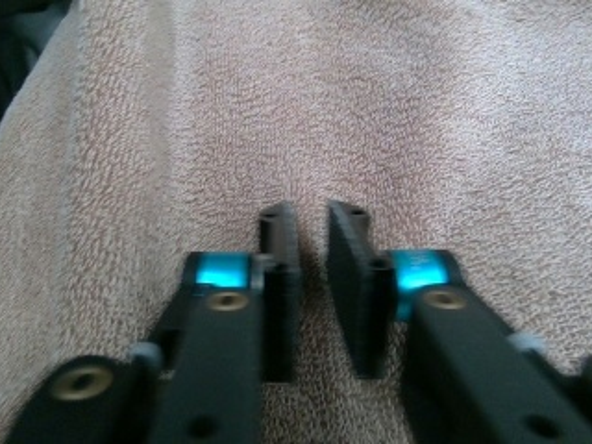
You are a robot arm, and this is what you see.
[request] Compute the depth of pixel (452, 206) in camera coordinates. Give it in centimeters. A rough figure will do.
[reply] 15 centimeters
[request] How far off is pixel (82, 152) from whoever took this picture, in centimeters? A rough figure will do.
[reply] 15 centimeters
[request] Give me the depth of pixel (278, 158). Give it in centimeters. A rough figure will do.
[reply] 16 centimeters
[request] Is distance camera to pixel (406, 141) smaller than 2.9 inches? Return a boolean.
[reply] false
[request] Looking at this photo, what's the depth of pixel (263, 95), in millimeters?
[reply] 178 millimeters
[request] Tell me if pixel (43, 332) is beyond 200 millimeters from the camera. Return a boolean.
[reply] false
